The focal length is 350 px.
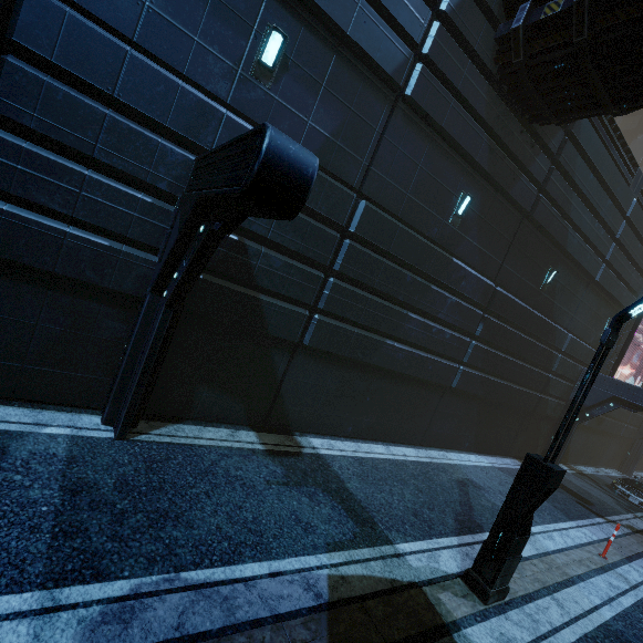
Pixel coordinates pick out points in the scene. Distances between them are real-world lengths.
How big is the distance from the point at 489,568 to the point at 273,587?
3.63 m

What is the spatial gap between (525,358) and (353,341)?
27.0ft

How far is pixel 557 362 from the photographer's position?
1466 centimetres

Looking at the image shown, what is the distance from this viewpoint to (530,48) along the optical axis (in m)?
7.79

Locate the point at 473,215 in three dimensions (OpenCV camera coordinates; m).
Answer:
(4.36, -3.04, 10.05)

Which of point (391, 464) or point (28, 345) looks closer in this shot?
point (28, 345)

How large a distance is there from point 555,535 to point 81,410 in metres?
11.7

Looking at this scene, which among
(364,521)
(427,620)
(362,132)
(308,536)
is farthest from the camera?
(362,132)

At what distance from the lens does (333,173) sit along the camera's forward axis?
302 inches

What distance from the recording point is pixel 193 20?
5798 mm

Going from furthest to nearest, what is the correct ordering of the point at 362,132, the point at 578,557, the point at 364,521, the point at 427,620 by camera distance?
the point at 578,557, the point at 362,132, the point at 364,521, the point at 427,620

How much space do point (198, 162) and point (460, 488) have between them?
33.5 ft

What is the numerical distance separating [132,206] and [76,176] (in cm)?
79

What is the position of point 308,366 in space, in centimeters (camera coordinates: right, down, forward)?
(-31, 113, 876)

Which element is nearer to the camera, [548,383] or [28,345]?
[28,345]

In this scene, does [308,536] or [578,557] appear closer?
[308,536]

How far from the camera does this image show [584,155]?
11565 millimetres

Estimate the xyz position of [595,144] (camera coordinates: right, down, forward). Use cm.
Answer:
(919, -591, 1160)

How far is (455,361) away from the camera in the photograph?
1154cm

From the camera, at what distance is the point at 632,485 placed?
52.3 ft

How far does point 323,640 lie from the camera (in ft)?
13.2

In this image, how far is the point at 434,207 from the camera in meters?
9.28

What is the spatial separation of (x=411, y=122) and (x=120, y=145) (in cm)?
613
